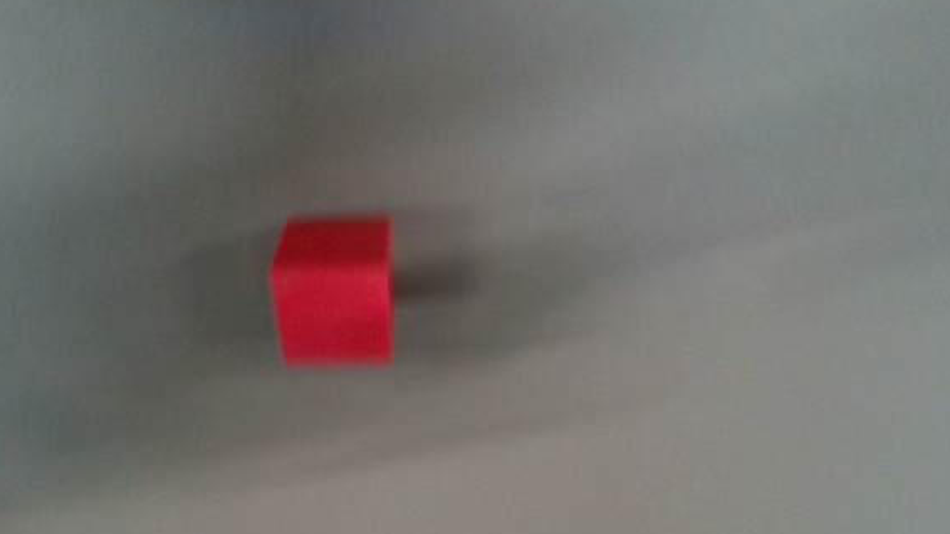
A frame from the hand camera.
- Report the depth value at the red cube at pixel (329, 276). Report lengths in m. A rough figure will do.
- 0.19 m.
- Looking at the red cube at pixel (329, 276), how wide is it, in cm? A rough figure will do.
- 4 cm.
